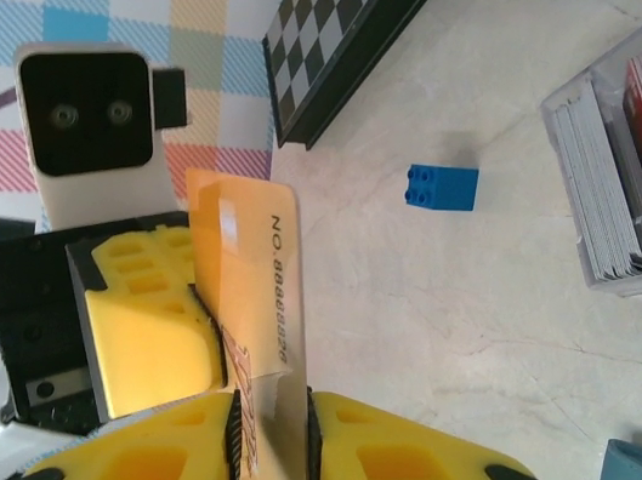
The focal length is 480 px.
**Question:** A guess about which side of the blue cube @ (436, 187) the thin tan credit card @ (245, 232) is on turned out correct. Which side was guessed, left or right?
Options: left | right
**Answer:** left

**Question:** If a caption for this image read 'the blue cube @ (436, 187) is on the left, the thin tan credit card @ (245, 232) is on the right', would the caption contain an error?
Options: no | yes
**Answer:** yes

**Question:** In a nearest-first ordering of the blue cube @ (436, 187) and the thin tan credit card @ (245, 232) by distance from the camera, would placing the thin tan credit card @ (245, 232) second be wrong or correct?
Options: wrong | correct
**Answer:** wrong

